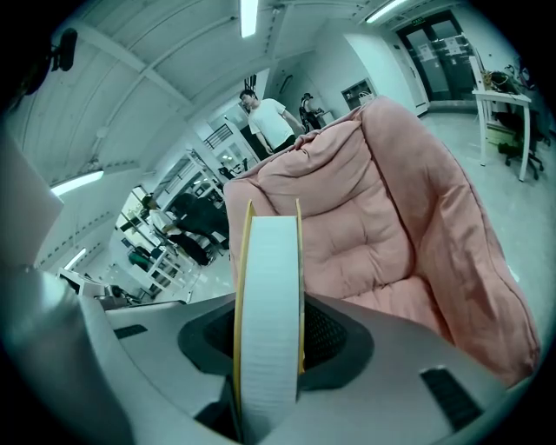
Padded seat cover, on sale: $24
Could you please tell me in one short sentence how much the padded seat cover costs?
The padded seat cover costs $24.
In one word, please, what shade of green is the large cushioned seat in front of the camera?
Pink
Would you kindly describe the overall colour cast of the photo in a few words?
A cool, blue-green tint
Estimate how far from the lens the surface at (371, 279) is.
12.9 inches.
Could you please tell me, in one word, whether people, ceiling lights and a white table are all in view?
Yes
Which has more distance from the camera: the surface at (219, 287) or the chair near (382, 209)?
The surface at (219, 287).
